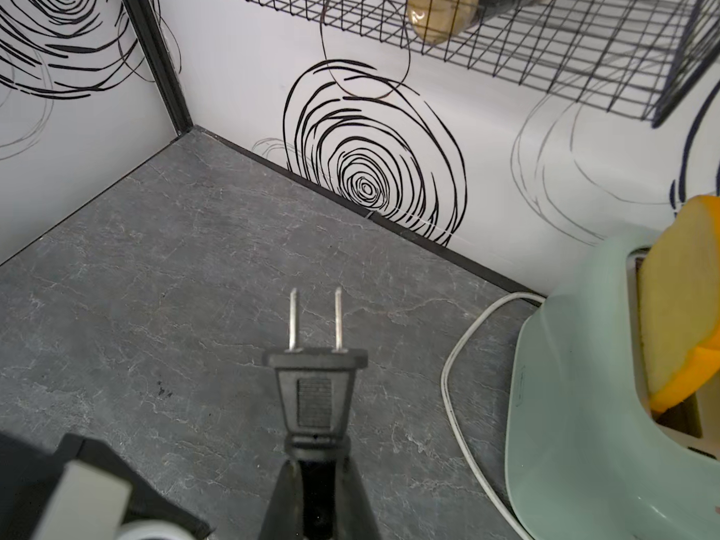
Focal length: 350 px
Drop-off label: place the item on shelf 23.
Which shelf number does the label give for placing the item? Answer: The label gives shelf 23.
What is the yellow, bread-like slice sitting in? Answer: The slot of the toaster
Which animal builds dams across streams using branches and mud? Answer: The beaver builds dams from branches and mud.
The point at column 258, row 241 or the point at column 663, row 268: which one is nearer the camera? Answer: The point at column 663, row 268
Please determine how far apart the point at column 497, row 538 and the mint-green toaster @ column 610, row 425 are. [inches] Answer: Roughly 6.7 inches
What distance is the black two-pin plug @ column 317, row 387 from the camera at, in inches? Answer: Roughly 3.5 inches
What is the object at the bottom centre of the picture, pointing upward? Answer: It is a black electrical plug.
what's the real distance the point at column 342, row 64 to the black two-pin plug @ column 317, row 387
[inches] Answer: Roughly 17.6 inches
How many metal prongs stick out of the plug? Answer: Two prongs
